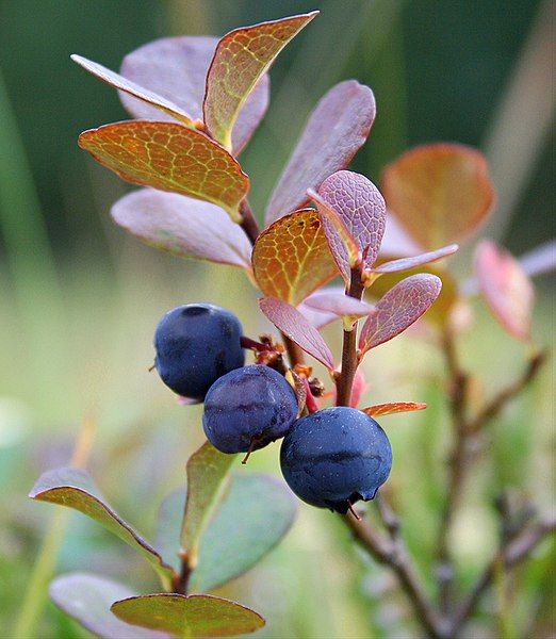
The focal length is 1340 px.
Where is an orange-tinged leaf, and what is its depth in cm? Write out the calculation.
Pixel: (168, 161)
Opposite edges: (81, 133), (247, 186)
Size in pixels = √((247 - 81)² + (186 - 133)²) = 174 px
Physical size ≈ 1.3 cm
Distance = focal length · physical size / size in pixels = 1340 · 1.3 / 174 = 10.0 cm
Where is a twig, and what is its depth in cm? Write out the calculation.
Pixel: (508, 562)
Opposite edges: (451, 634), (550, 519)
Size in pixels = √((550 - 451)² + (634 - 519)²) = 152 px
Physical size ≈ 1.7 cm
Distance = focal length · physical size / size in pixels = 1340 · 1.7 / 152 = 15.0 cm
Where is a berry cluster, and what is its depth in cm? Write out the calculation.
Pixel: (270, 410)
Opposite edges: (157, 327), (374, 491)
Size in pixels = √((374 - 157)² + (491 - 327)²) = 272 px
Physical size ≈ 2.0 cm
Distance = focal length · physical size / size in pixels = 1340 · 2.0 / 272 = 9.9 cm
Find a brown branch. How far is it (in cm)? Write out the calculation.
Pixel: (402, 572)
Opposite edges: (349, 513), (446, 636)
Size in pixels = √((446 - 349)² + (636 - 513)²) = 157 px
Physical size ≈ 1.6 cm
Distance = focal length · physical size / size in pixels = 1340 · 1.6 / 157 = 13.7 cm
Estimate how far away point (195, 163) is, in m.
0.104
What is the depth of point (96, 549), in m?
0.190
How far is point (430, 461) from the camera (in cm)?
20.5
